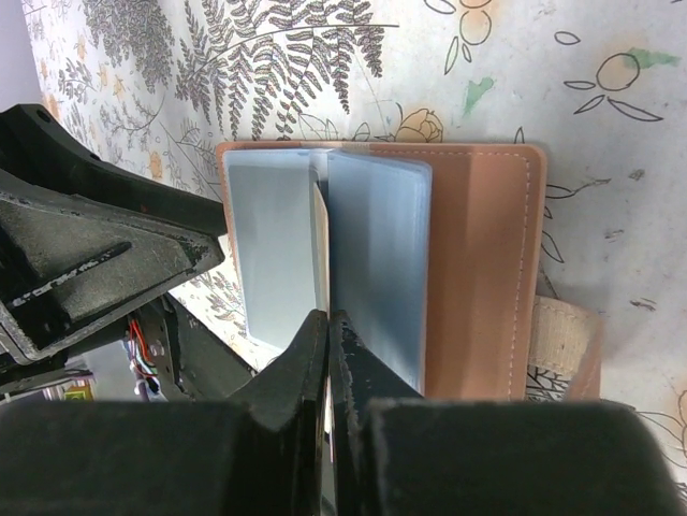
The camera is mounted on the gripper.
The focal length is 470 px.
Query: Estimate the extra distance from the camera to the spot at pixel <203, 22> compared with the spot at pixel <555, 479>. Tell me briefly.
Result: I'd say 7.5 inches.
Query: How far is the spot at pixel <317, 159> from where the picture was taken? Tell me briefly.
Result: About 6.7 inches.
Query: For this image, determine the depth of the spot at pixel <221, 393>. Tell me briefly.
Result: The depth is 12.8 inches.
Query: Tell me the distance from the viewpoint to the spot at pixel <588, 85>. Tell me briefly.
Result: Looks like 4.3 inches.
Query: Quick one: the spot at pixel <506, 155> or the spot at pixel <371, 65>, which is farther out from the camera? Tell me briefly.
Result: The spot at pixel <371, 65> is deeper.
Query: How far is the spot at pixel <371, 65> located from the spot at pixel <317, 159>? Tell me briefly.
Result: Straight line: 1.5 inches.
Query: Estimate the distance that separates the spot at pixel <221, 393> and the spot at pixel <203, 22>. Tell me briefly.
Result: They're about 9.2 inches apart.
